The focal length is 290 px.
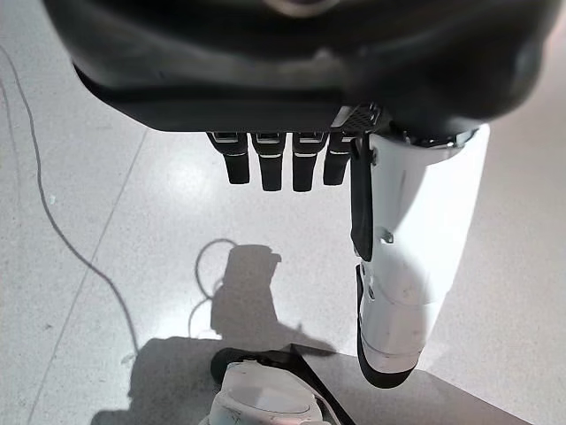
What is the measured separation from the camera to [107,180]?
0.588m

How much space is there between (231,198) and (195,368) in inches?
12.85

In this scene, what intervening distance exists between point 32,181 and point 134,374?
416 millimetres

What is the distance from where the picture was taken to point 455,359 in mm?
581

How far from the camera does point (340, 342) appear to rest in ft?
1.821

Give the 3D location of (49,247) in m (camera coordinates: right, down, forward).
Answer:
(-0.436, 0.070, 0.521)

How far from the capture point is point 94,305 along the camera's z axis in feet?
1.641

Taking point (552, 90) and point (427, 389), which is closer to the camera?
point (427, 389)

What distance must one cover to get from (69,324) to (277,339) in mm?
354

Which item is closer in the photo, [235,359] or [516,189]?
[235,359]

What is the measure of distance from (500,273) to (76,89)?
1070 mm

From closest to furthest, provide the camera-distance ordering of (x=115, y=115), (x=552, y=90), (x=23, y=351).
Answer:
(x=23, y=351) < (x=115, y=115) < (x=552, y=90)

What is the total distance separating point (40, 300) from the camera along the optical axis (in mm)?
488

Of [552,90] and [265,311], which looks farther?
[552,90]

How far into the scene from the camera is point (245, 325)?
53.4cm

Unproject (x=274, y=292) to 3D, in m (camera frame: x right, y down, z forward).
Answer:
(-0.032, 0.166, 0.568)

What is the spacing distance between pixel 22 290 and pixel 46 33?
2.044 ft

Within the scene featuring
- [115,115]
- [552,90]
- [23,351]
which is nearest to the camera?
[23,351]

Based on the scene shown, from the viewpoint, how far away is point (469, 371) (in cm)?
57.8

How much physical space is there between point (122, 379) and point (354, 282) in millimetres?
448

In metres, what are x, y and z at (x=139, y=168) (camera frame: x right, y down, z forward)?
(-0.322, -0.085, 0.611)

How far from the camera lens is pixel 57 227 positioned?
0.536 meters

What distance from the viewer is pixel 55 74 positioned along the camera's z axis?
0.659m
